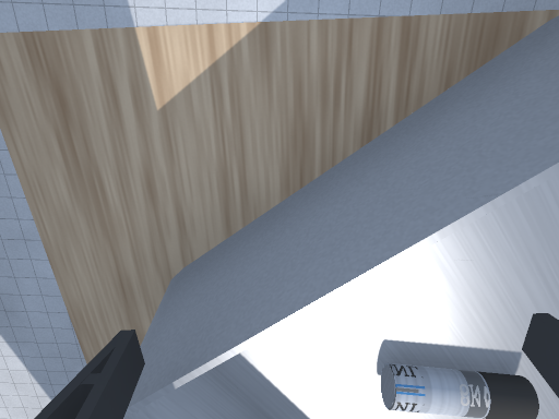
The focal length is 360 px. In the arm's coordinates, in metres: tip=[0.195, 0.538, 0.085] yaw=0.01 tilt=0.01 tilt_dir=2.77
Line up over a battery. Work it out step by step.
Battery: pixel (458, 393)
Where the gripper would land: (312, 224)
Offset right in the picture ≈ 0.066 m
Offset up in the picture ≈ -0.084 m
Picture right, in the arm's axes = (cos(yaw), sin(yaw)) = (cos(0.01), sin(0.01)) = (1.000, 0.010)
Picture up, in the arm's axes = (-sin(yaw), cos(yaw)) = (-0.010, 1.000)
Move = offset right × picture right + offset up × picture up = 0.066 × (1.000, 0.010) + (-0.084) × (-0.010, 1.000) = (0.067, -0.083) m
Target = tip + move = (0.195, 0.538) + (0.067, -0.083) = (0.262, 0.455) m
Length of the move = √(0.067² + (-0.083)²) = 0.107 m
Lined up already (within 0.02 m)? 0.107 ≥ 0.02, so no
